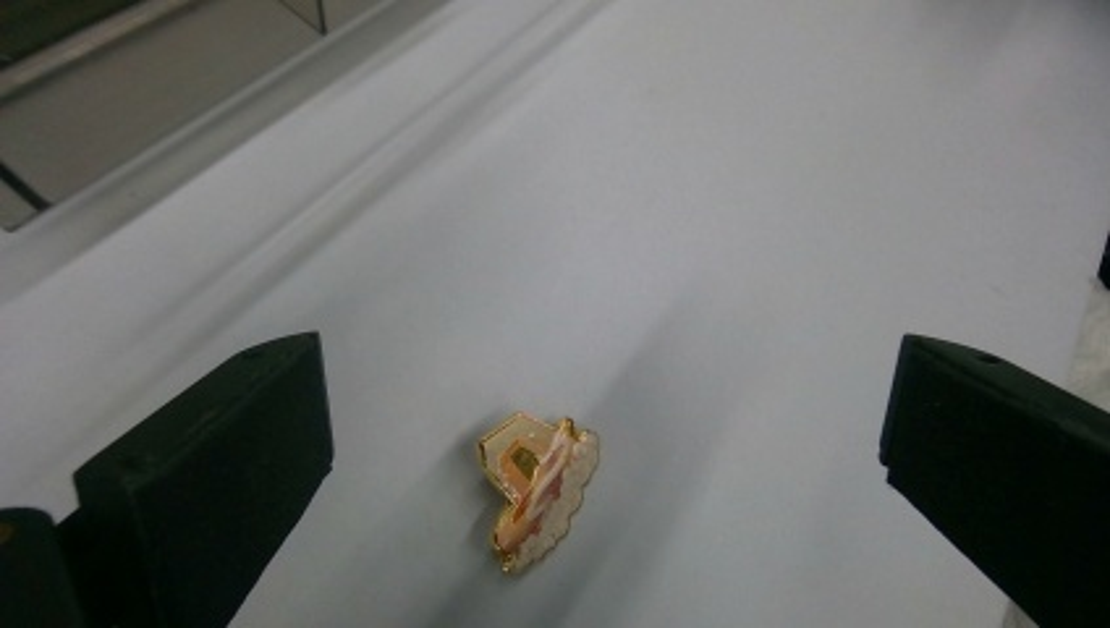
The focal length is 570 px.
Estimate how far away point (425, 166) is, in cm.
17.6
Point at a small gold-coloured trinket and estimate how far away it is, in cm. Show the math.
Location: (537, 456)
Opposite edges: (533, 417), (553, 546)
Apparent size = √((553 - 533)² + (546 - 417)²) = 131 px
Real size ≈ 3.1 cm
Depth = focal length × real size / apparent size = 570 × 3.1 / 131 = 13.5 cm
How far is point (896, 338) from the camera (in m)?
0.186
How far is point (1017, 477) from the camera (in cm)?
6.7
